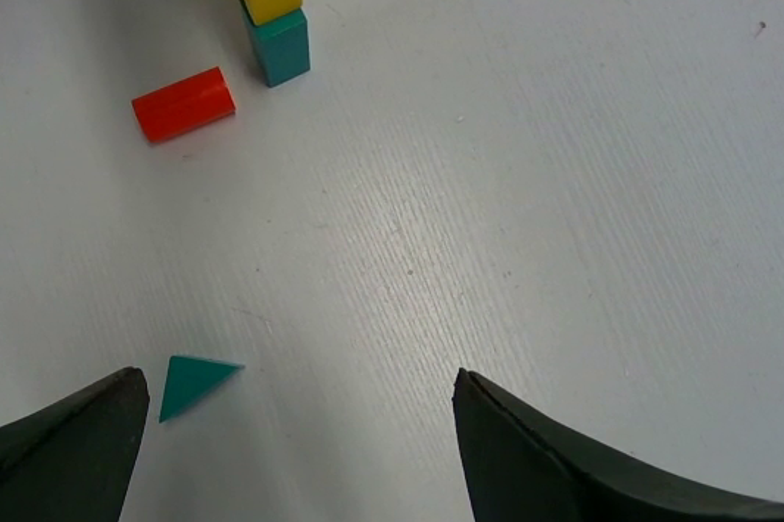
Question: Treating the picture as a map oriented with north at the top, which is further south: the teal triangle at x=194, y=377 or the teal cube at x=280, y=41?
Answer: the teal triangle

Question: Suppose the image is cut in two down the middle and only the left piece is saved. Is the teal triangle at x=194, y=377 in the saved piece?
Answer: yes

